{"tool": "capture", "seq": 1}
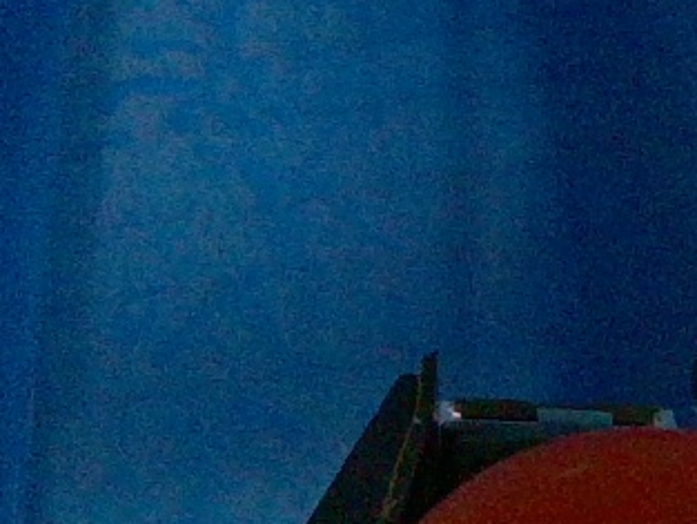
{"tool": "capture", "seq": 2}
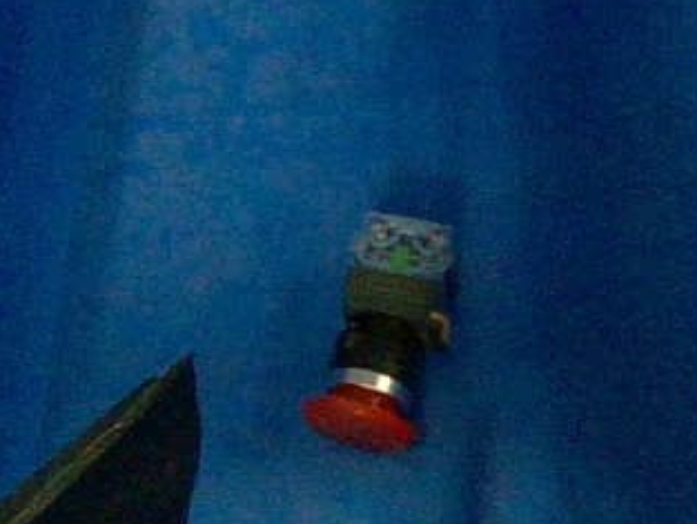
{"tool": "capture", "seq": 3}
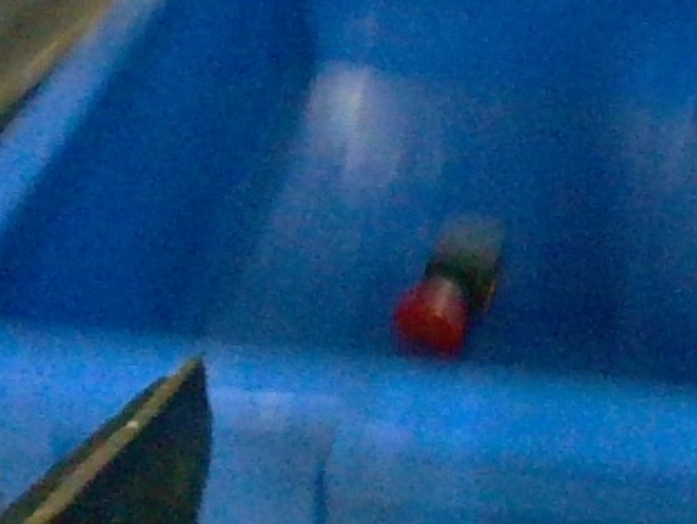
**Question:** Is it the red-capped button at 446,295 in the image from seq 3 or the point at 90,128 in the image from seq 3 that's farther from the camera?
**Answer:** That would be the red-capped button at 446,295 in the image from seq 3.

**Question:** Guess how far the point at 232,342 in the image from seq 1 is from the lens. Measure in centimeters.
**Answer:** Roughly 31.1 cm from the viewpoint.

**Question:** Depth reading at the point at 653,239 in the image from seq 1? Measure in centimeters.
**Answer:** Looks like 28.9 cm.

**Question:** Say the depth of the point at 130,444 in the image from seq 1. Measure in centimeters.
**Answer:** It's 30.7 cm away.

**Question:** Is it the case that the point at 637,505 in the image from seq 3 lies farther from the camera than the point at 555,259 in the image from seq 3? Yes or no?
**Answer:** no

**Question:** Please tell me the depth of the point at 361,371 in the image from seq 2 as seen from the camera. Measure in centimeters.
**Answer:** Approximately 29.5 cm.

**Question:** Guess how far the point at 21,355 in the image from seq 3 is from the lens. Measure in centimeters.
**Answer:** Somewhere near 22.4 cm.

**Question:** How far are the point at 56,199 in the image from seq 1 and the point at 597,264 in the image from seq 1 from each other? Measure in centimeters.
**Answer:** Somewhere around 19.7 cm.

